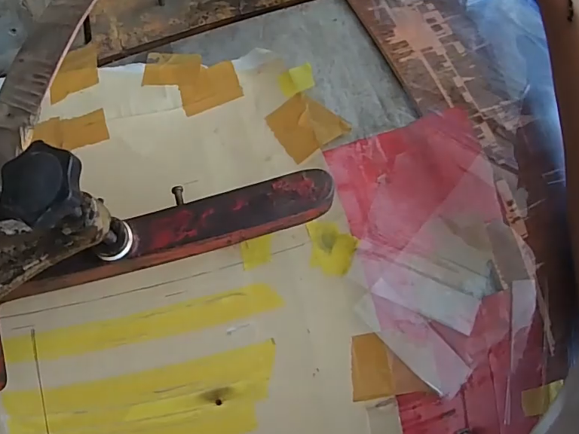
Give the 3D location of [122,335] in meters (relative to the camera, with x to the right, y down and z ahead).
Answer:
(-0.113, 0.085, 0.304)

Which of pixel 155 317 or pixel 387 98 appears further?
pixel 387 98

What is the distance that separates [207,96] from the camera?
0.358 metres

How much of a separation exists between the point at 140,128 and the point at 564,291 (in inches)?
14.08

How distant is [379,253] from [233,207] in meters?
0.117

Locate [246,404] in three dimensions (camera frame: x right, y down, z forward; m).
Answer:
(-0.022, 0.124, 0.292)

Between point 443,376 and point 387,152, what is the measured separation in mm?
168

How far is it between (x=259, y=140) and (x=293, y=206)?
98 millimetres

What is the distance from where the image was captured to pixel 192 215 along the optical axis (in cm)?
26.3

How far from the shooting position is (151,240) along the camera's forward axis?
256 millimetres

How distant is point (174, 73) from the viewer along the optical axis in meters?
0.362

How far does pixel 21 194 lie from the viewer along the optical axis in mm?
154

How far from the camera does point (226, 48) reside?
0.381 metres

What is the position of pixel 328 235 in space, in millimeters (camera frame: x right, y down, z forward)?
(28, 14, 329)

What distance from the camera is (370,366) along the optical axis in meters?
0.301

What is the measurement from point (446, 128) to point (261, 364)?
0.719 ft

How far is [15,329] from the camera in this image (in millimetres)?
301

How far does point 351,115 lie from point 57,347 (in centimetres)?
28.3

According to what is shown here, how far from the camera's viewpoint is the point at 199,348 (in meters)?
0.303
